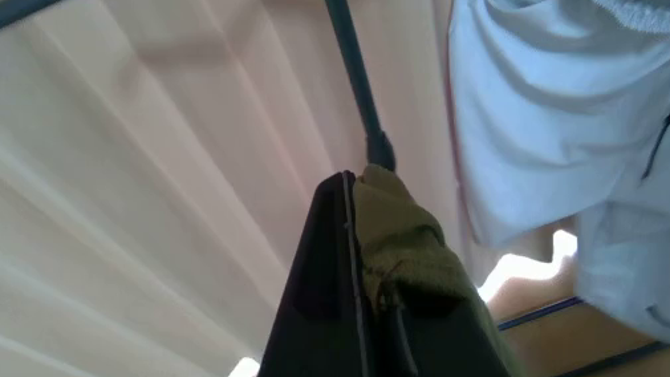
Looking at this photo, what's the depth of the point at (x=108, y=3)?
=> About 49.7 cm from the camera.
Looking at this photo, what's the depth of the point at (x=104, y=39)?
=> About 52.6 cm from the camera.
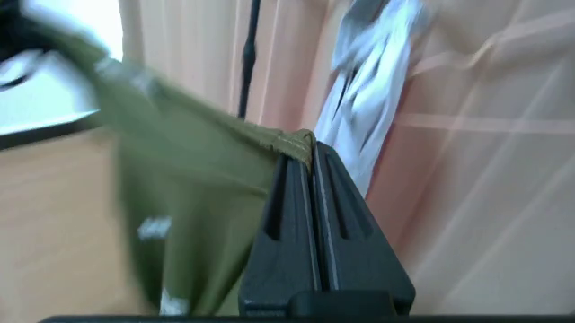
Looking at this photo, what's the depth of the point at (x=299, y=119)?
=> About 85.8 cm from the camera.
Looking at this photo, what's the depth of the point at (x=13, y=204)?
=> About 117.5 cm from the camera.
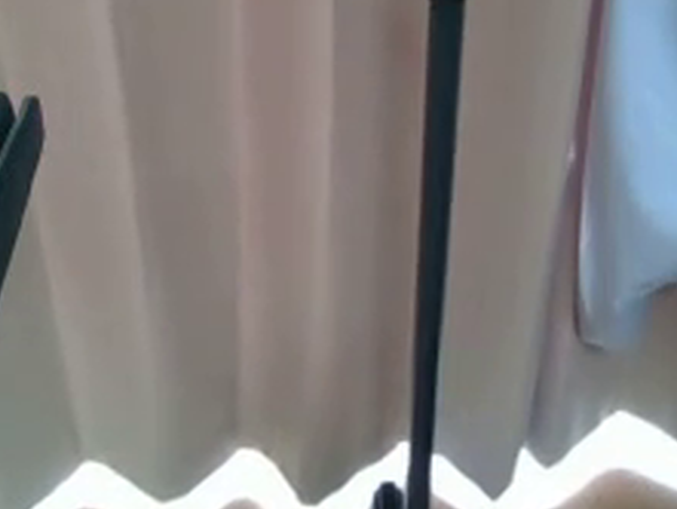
Looking at this photo, what's the depth of the point at (x=442, y=231)?
=> About 73.1 cm from the camera.
Looking at this photo, what's the depth of the point at (x=565, y=68)?
=> About 82.4 cm from the camera.
